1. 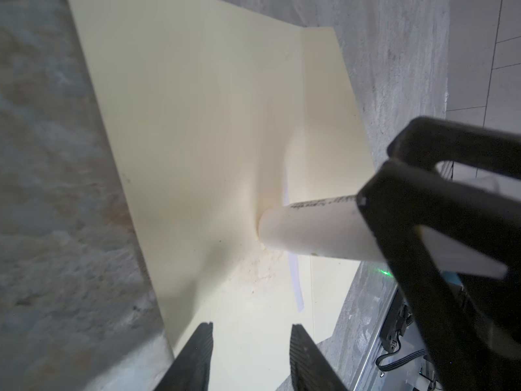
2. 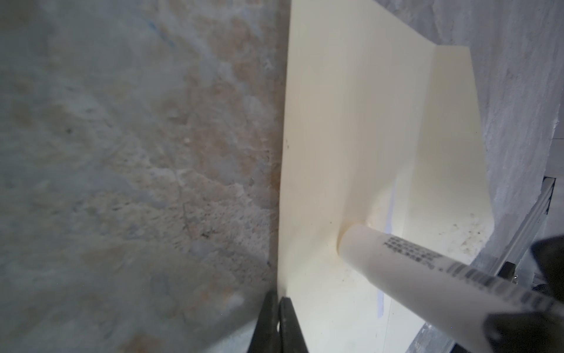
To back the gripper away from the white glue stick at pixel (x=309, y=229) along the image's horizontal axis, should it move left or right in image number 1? left
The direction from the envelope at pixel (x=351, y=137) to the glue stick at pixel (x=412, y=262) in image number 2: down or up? down
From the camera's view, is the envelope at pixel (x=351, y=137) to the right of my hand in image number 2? yes
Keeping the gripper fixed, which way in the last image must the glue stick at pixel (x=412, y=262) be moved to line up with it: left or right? left
